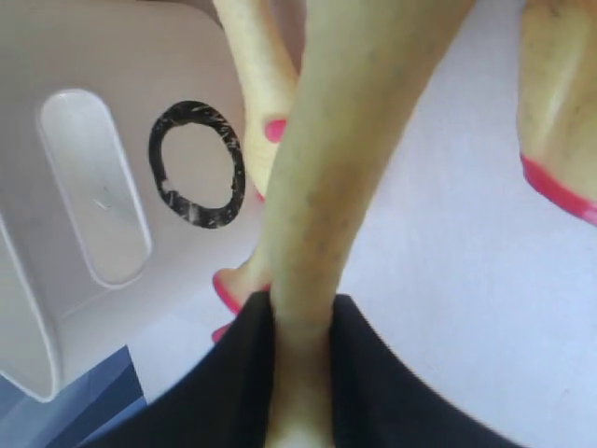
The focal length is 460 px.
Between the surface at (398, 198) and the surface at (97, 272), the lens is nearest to the surface at (97, 272).
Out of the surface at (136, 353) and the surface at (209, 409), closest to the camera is the surface at (209, 409).
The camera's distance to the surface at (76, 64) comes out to 177 mm.
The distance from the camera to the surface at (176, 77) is 212 mm.
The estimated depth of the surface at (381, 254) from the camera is 237 mm.
